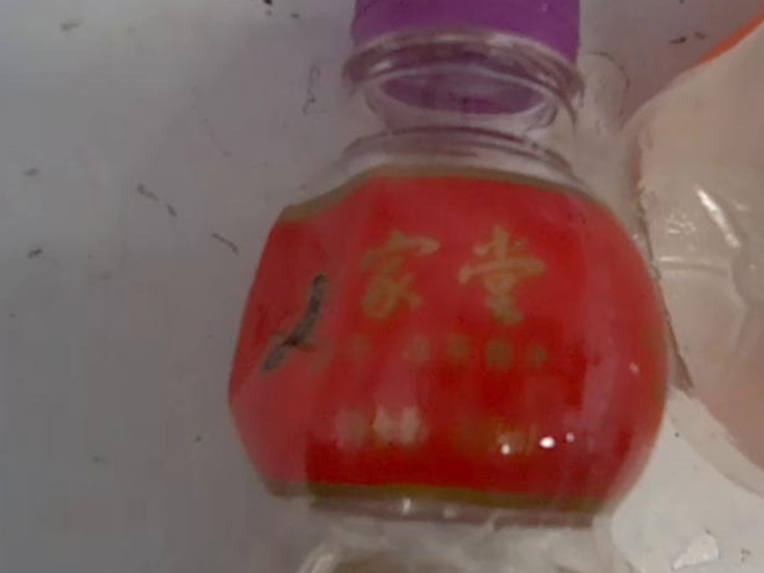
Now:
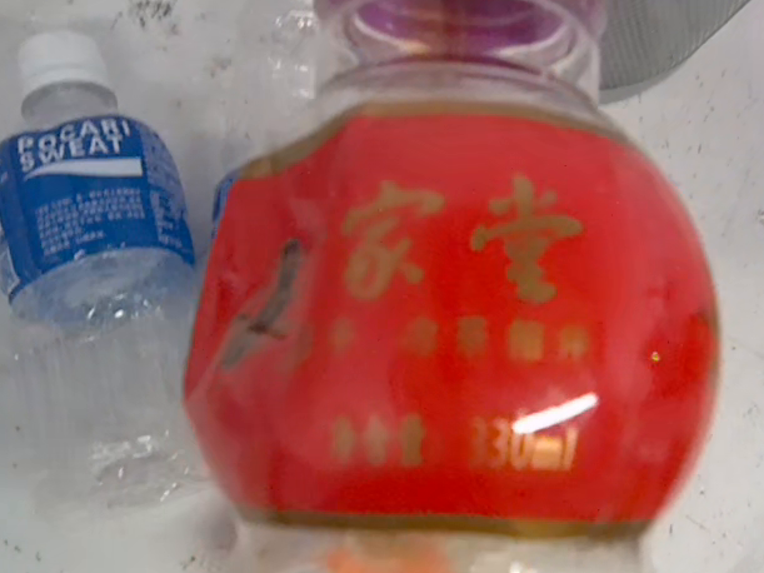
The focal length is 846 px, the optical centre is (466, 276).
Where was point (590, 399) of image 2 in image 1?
moved
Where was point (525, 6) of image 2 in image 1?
moved
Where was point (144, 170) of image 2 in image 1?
out of view
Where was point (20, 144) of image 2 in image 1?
out of view
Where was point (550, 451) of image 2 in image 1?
moved
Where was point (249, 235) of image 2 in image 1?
moved
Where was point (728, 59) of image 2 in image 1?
out of view
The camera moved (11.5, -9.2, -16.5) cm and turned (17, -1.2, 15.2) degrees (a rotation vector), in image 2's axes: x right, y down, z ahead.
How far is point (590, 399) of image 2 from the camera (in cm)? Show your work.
Match in image 1: it moved, so can't triangulate
Depth by eye ≈ 6.8 cm
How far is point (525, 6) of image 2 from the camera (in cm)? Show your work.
Match in image 1: it moved, so can't triangulate
Depth by eye ≈ 8.8 cm
